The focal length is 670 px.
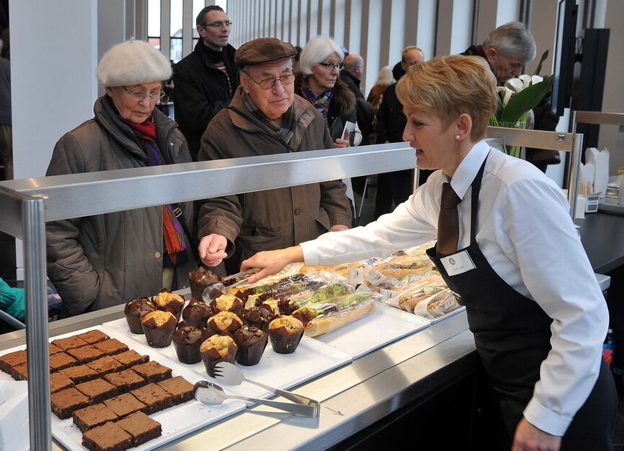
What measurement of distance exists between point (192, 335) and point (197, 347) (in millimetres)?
40

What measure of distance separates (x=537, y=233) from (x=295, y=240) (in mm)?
1375

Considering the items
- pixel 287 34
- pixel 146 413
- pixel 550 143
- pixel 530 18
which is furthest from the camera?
pixel 287 34

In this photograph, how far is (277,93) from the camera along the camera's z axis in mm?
2697

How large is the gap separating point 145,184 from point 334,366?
73cm

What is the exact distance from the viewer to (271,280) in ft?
7.21

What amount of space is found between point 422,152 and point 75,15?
12.0 feet

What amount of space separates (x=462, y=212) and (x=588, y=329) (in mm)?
421

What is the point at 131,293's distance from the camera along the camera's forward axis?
2480mm

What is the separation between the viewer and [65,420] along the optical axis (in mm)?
1372

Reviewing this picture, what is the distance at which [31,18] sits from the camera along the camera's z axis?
178 inches

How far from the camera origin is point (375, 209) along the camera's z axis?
597cm

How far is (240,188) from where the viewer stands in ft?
4.71

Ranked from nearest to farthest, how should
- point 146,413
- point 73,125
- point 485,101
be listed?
point 146,413 < point 485,101 < point 73,125

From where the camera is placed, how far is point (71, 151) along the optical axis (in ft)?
7.97

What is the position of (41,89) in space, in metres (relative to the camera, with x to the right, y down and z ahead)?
(-1.86, -0.93, 4.58)

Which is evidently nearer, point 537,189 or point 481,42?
point 537,189

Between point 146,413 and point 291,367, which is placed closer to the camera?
point 146,413

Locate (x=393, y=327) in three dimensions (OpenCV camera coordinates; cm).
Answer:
(24, 30, 197)

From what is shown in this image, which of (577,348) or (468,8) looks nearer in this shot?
(577,348)

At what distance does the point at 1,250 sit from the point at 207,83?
8.24 feet

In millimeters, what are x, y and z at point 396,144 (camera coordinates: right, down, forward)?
(261, -249, 2067)

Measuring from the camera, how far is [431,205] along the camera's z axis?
1988 mm
